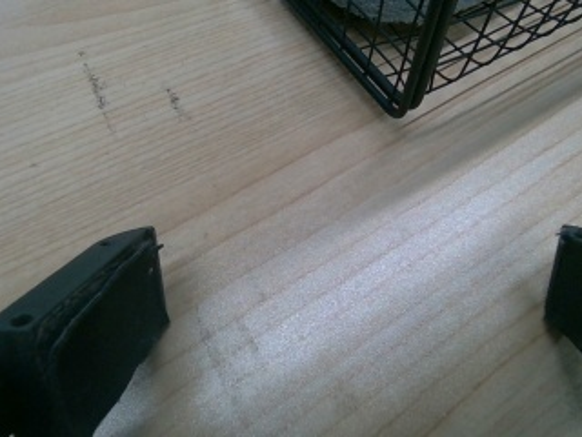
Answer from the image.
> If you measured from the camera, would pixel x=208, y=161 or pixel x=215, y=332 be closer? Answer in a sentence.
The nearer one is pixel x=215, y=332.
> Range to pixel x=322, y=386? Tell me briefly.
Looks like 8.9 cm.
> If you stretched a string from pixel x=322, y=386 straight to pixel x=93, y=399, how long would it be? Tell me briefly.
4.6 cm
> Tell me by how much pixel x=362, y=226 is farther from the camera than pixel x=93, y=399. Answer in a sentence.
My estimate is 4.0 cm.
